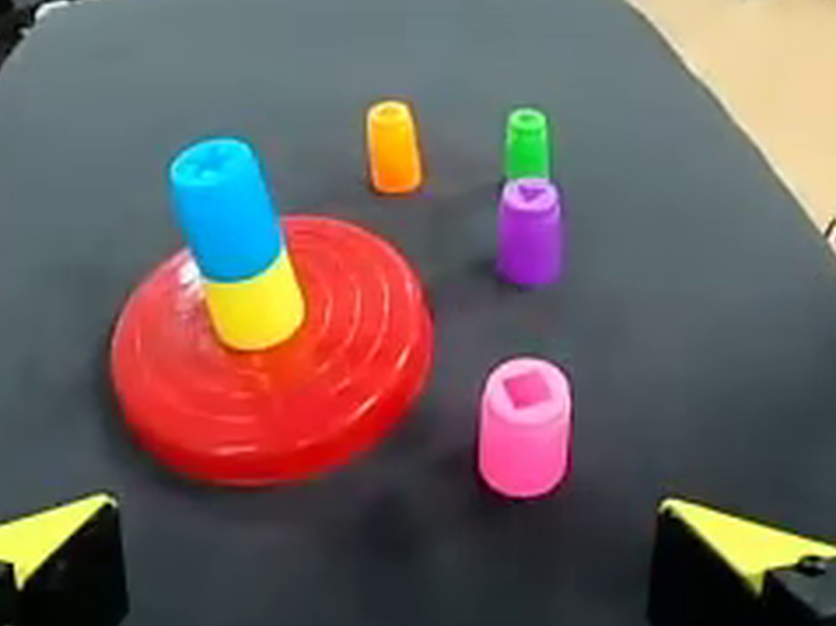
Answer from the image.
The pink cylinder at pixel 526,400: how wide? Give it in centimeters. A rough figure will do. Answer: about 4 centimetres
